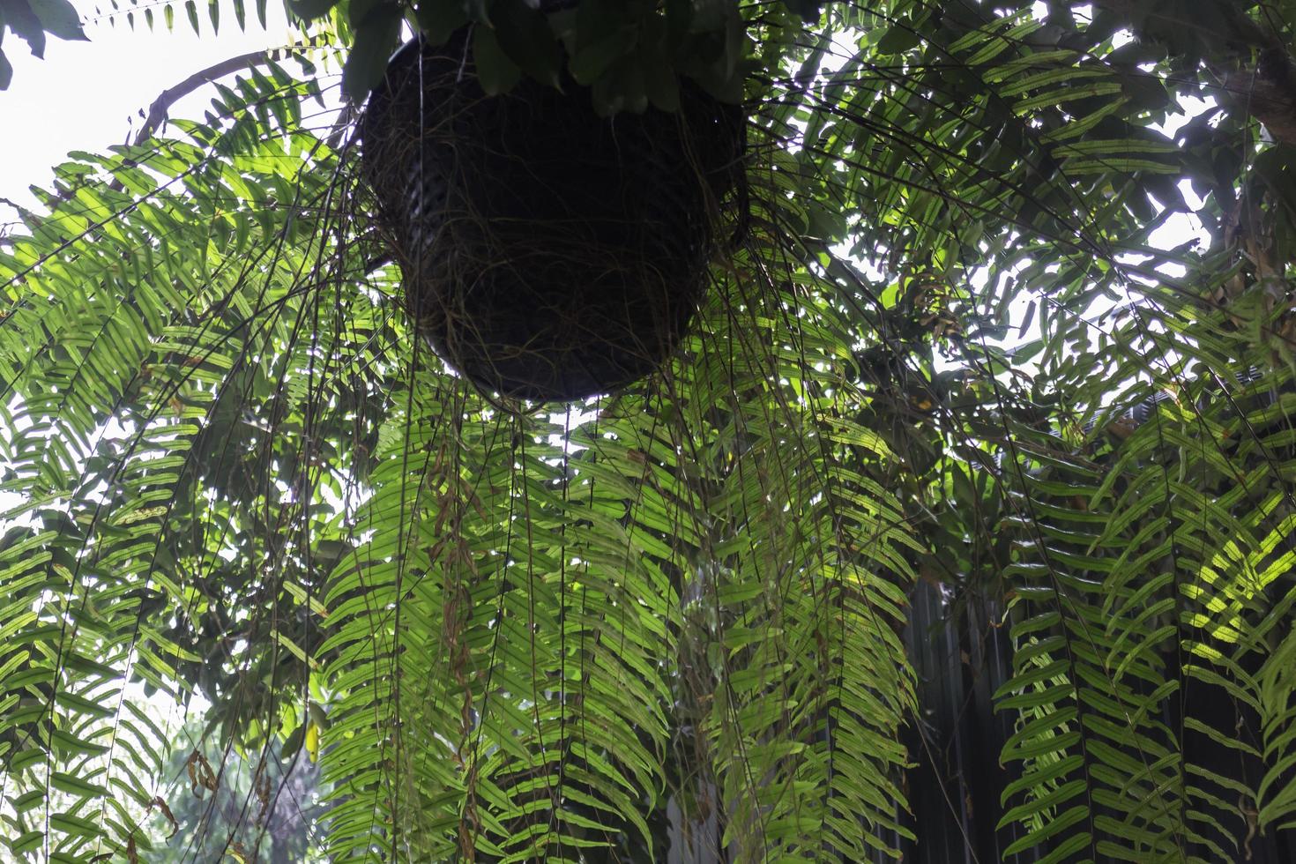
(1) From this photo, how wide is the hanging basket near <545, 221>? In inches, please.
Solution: roughly 13.4 inches
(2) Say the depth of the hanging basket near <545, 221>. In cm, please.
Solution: roughly 136.8 centimetres
